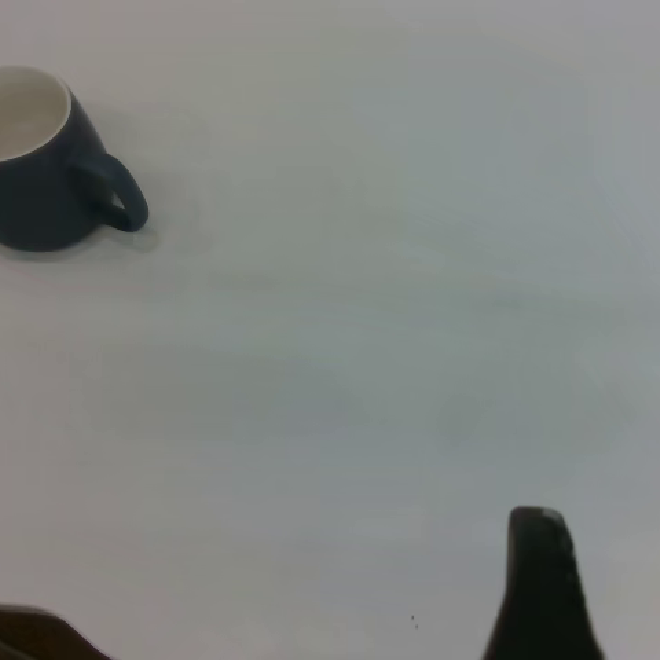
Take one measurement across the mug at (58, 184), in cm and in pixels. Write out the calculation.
Physical span ≈ 11.1 cm
Endpoints: (58, 79), (58, 249)
Span in pixels = 249 - 79 = 170 px
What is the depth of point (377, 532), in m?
0.472
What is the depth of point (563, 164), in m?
0.602
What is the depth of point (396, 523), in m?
0.475
